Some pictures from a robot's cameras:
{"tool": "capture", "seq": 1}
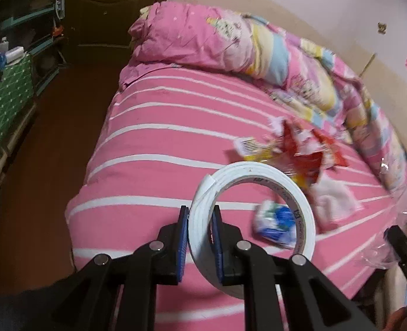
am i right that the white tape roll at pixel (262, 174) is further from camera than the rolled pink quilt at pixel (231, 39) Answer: no
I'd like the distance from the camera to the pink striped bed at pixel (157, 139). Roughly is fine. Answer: 26 centimetres
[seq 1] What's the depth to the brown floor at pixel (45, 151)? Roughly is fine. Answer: 63 centimetres
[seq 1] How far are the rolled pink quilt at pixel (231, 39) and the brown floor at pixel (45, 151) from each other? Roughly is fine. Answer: 93 centimetres
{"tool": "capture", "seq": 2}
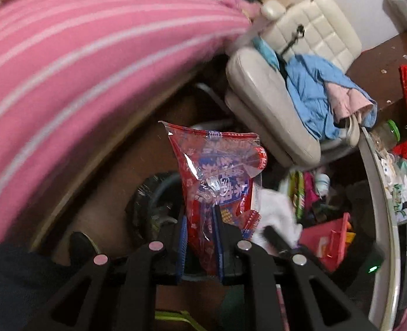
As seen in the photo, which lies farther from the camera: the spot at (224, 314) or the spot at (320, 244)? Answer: the spot at (224, 314)
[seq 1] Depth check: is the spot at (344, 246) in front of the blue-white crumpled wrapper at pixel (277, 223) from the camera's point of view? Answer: no
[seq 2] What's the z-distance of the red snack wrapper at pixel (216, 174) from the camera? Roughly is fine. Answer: 13 centimetres
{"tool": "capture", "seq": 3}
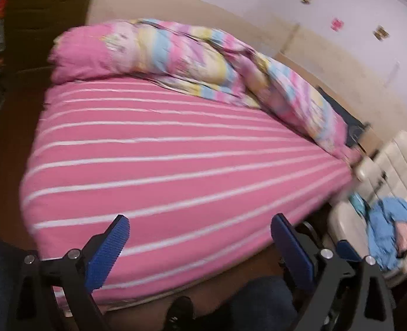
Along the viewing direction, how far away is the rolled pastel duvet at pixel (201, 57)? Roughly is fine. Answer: 68 centimetres
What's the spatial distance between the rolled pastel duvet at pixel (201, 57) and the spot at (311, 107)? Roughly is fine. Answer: 64 centimetres
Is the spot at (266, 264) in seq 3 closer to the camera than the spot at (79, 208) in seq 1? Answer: no
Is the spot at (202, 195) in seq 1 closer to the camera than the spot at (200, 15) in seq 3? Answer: yes
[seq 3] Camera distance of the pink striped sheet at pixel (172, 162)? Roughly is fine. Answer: 41 centimetres
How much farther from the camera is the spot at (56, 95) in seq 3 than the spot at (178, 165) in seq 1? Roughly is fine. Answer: 18 centimetres
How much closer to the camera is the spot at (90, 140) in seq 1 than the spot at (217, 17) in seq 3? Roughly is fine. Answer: 66 centimetres
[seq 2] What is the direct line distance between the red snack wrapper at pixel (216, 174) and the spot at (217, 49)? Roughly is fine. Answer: 61 centimetres
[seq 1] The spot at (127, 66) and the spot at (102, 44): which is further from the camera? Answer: the spot at (102, 44)
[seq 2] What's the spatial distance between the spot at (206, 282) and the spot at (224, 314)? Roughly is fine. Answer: 19 centimetres
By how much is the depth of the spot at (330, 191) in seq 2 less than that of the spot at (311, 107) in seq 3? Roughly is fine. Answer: 12 centimetres
